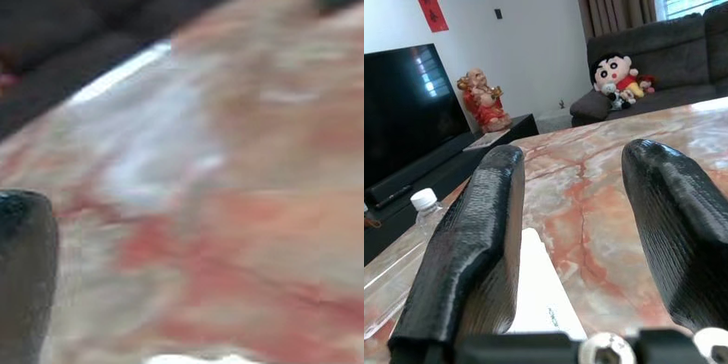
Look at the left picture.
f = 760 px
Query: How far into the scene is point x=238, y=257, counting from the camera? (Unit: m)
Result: 0.472 meters
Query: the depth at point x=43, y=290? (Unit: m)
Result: 0.095 meters
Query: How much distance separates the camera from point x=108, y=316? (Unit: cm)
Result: 48.7 centimeters
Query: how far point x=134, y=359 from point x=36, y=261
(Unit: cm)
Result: 35.9 centimeters
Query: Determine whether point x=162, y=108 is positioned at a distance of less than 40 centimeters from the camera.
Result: no
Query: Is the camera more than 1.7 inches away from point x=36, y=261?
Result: yes
